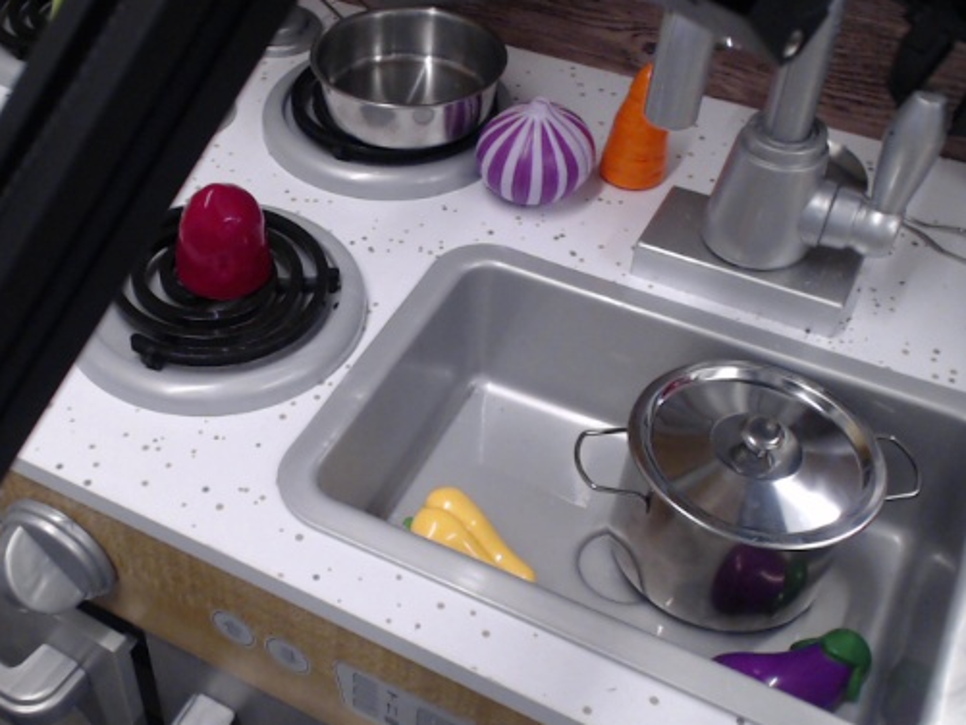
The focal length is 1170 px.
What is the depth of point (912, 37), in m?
0.44
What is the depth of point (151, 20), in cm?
15.1
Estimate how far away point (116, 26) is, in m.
0.15
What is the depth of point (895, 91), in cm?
47.4
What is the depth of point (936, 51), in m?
0.44
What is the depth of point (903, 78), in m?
0.46
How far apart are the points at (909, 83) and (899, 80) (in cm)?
0.4
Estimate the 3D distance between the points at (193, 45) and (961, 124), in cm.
40.8
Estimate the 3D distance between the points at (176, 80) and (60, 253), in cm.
2.9
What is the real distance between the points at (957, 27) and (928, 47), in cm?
1.2
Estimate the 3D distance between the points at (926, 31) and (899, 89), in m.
0.04
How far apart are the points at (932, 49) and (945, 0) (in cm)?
1.8
